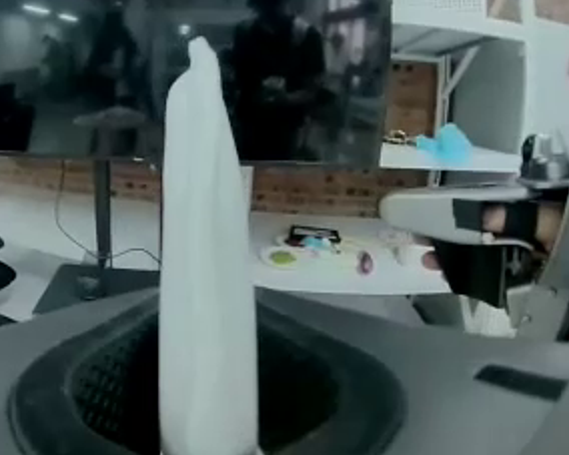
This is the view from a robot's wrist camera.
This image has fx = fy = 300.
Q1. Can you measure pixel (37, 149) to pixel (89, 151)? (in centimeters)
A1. 15.5 cm

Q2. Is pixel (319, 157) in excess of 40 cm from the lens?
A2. yes

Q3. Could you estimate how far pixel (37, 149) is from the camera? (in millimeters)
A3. 585 mm

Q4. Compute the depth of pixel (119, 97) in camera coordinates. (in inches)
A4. 22.7 in

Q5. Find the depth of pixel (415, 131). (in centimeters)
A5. 153.1 cm

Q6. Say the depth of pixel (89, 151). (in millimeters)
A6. 618 mm

